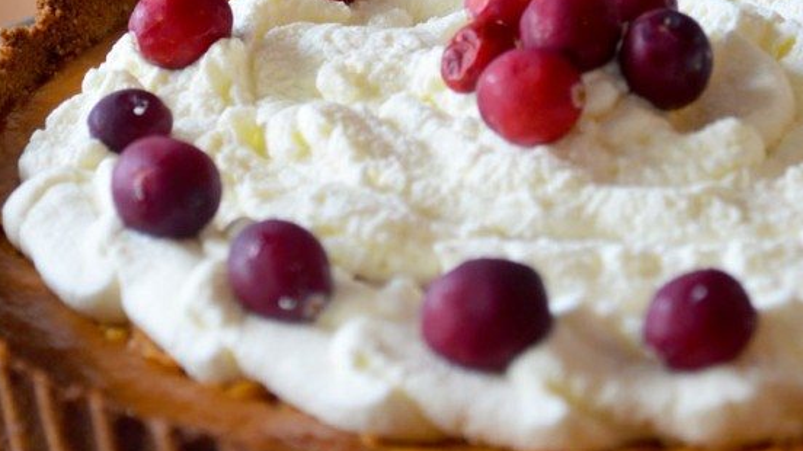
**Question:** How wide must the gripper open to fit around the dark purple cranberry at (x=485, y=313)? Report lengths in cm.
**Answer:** 1.7 cm

